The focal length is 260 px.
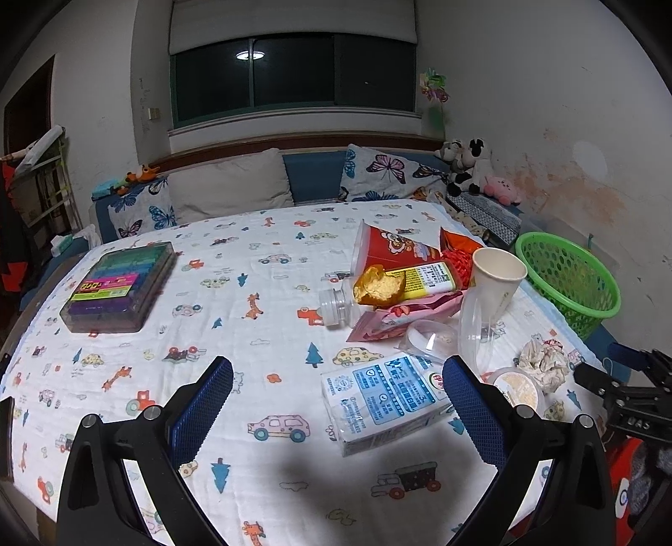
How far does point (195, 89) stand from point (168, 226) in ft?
4.45

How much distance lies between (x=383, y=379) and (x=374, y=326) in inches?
2.25

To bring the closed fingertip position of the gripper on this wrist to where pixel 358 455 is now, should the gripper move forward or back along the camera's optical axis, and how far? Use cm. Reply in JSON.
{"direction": "forward", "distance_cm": 4.8}

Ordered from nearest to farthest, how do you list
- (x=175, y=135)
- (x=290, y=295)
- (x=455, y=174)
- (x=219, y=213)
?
(x=290, y=295)
(x=219, y=213)
(x=455, y=174)
(x=175, y=135)

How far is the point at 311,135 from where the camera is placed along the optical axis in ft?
4.84

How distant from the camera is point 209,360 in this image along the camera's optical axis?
0.844ft

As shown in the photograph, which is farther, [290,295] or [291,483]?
[290,295]

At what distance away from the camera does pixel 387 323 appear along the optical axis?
0.23 m

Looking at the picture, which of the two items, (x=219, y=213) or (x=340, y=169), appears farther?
(x=340, y=169)

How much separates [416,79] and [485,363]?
2418 millimetres

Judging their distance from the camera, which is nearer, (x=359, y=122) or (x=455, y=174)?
(x=455, y=174)

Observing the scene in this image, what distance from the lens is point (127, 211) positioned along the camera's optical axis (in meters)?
1.00

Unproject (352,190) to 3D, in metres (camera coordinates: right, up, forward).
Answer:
(0.084, 0.477, 1.229)

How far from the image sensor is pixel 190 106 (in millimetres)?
1475

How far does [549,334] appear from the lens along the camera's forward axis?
26.9 centimetres

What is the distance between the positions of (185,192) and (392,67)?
1.95 meters

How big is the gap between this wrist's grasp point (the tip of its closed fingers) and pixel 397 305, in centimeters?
12.3

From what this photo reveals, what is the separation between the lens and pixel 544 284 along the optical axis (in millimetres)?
316

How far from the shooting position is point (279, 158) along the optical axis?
44.76 inches

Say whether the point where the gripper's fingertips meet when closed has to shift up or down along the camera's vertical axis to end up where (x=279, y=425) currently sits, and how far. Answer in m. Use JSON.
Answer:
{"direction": "down", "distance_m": 0.088}

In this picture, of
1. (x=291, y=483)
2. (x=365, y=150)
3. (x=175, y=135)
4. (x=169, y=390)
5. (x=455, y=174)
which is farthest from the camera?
(x=175, y=135)

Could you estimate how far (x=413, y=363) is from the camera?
209 millimetres

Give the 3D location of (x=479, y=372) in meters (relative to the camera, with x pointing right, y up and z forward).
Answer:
(0.156, -0.093, 0.238)

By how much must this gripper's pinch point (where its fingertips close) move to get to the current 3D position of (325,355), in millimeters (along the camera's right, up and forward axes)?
(-10, -39, 136)

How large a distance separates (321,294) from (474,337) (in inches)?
6.87

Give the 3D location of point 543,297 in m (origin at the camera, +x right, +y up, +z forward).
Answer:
(0.344, -0.019, 0.325)

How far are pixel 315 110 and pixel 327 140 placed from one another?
49.7 cm
